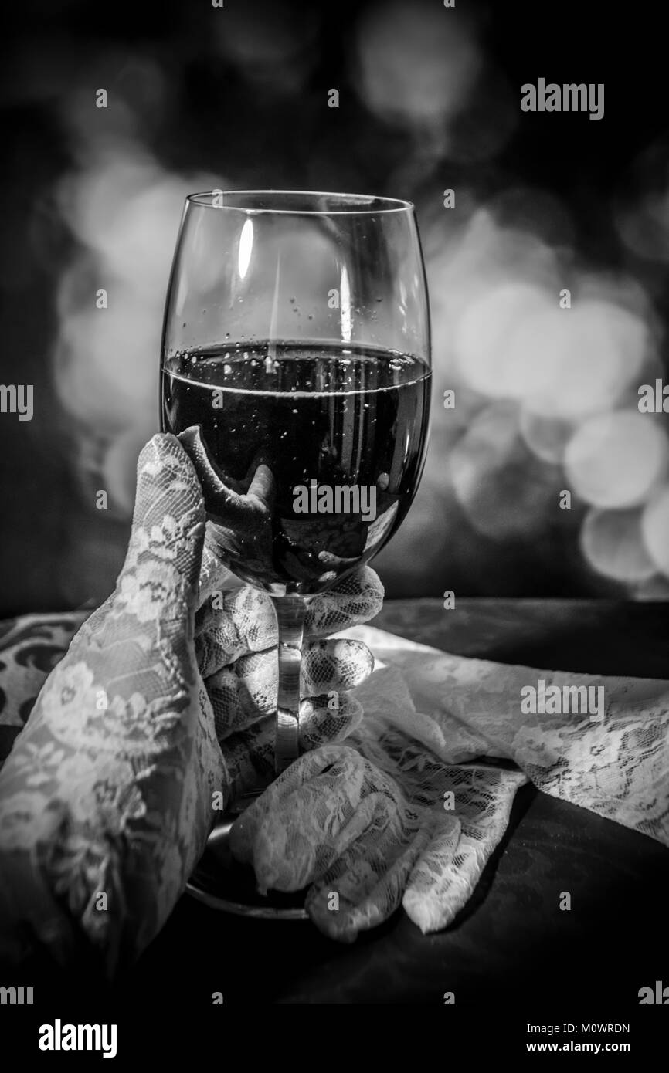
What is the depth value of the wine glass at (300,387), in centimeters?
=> 47.9 centimeters
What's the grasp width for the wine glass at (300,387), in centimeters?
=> 7.6 centimeters
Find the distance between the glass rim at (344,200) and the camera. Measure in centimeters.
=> 51.5 centimeters
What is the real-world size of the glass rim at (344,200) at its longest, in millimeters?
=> 67 millimeters
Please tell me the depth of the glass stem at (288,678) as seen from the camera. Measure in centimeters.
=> 52.7 centimeters
